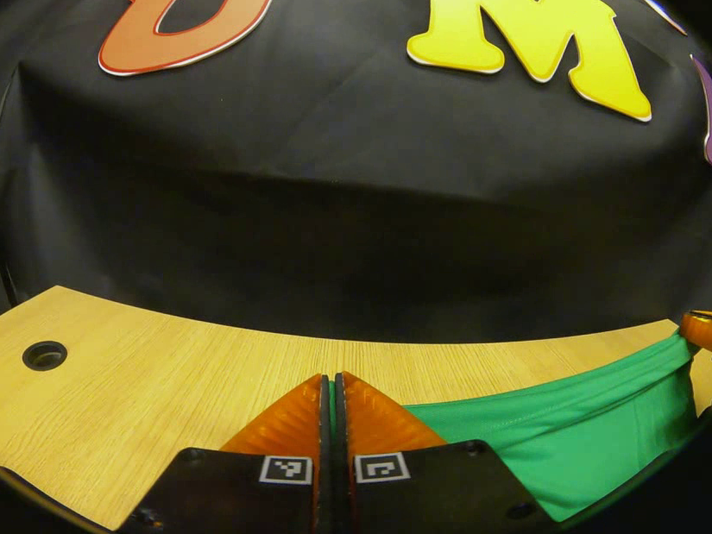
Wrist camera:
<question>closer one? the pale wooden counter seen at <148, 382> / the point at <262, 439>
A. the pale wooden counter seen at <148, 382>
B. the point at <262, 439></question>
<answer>B.</answer>
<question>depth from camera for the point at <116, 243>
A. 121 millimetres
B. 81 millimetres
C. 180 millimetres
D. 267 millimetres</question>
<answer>D.</answer>
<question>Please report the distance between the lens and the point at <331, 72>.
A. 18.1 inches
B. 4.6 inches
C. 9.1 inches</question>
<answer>C.</answer>
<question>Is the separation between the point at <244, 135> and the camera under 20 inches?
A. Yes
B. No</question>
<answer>A.</answer>
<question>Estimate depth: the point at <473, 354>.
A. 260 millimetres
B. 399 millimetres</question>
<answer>A.</answer>
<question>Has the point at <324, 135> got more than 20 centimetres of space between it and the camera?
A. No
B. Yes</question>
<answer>B.</answer>
